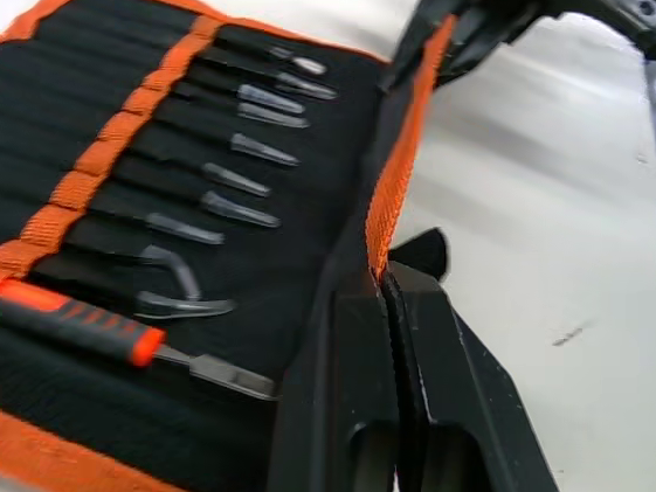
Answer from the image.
the surface at 191,171 depth (from camera): 165 millimetres
camera range to the surface at 385,347: 65 millimetres
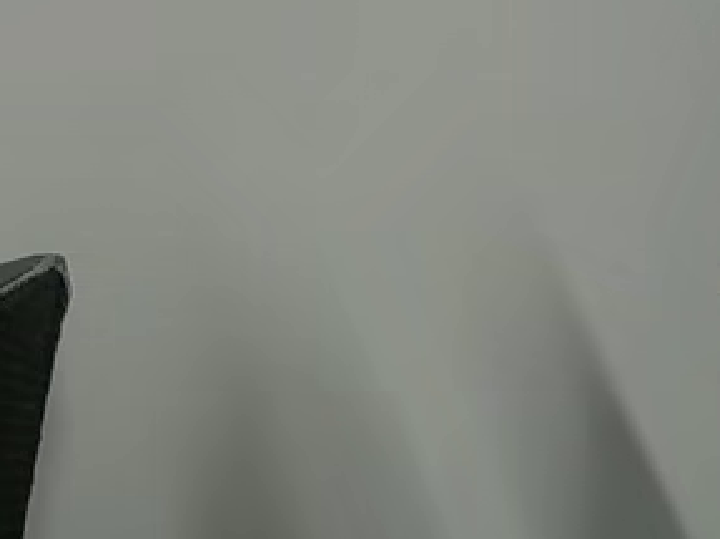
the surface at 508,244 depth (from camera): 153 millimetres
camera range to the surface at 284,417: 138 millimetres
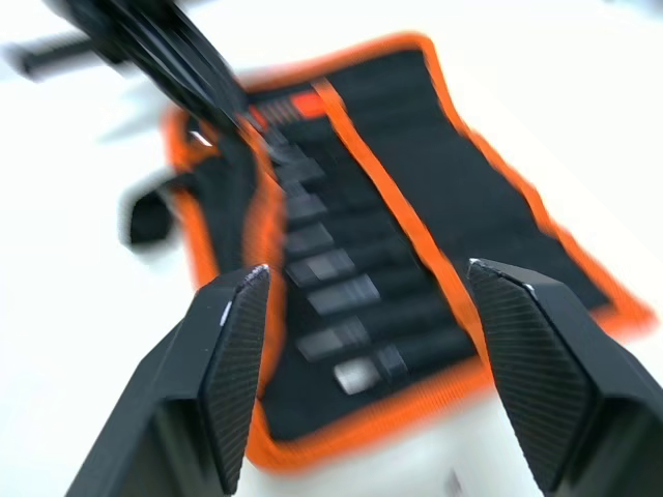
the surface at 189,257 depth (from camera): 180 millimetres
camera range to the surface at 232,243: 175 millimetres
